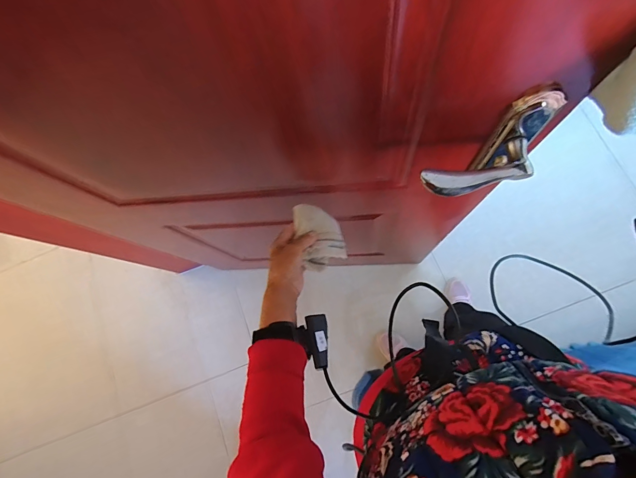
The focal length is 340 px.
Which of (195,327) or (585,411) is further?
(195,327)

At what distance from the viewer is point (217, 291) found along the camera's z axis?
1.442 meters

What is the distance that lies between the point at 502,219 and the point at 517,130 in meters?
1.111

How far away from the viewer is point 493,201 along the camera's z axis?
1365mm

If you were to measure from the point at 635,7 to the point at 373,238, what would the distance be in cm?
108.7

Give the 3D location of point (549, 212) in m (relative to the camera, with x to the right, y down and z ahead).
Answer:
(0.898, -0.102, 1.324)

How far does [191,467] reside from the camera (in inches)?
53.42

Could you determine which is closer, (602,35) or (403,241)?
(602,35)

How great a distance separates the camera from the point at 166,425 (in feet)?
4.510

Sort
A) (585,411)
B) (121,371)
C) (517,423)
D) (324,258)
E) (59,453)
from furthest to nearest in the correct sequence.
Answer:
(121,371) > (59,453) > (324,258) > (517,423) > (585,411)

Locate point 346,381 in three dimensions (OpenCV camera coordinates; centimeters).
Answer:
(13.8, 68.3, 164.0)

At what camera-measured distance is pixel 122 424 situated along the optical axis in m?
1.308

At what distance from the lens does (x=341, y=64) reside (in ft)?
1.926

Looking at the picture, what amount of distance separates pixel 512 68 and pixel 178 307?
1.421 m

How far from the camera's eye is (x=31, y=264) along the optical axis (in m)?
1.617

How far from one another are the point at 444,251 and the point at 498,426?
115.9cm

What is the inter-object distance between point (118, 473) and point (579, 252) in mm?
1933

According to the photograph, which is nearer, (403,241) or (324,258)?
(324,258)

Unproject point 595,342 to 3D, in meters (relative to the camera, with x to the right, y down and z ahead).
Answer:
(0.971, 0.363, 1.195)

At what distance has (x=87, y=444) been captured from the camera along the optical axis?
123.2 cm

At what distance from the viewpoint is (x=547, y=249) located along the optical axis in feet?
4.478

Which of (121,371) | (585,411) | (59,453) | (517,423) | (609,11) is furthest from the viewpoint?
(121,371)

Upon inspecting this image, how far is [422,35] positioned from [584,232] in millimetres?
1400
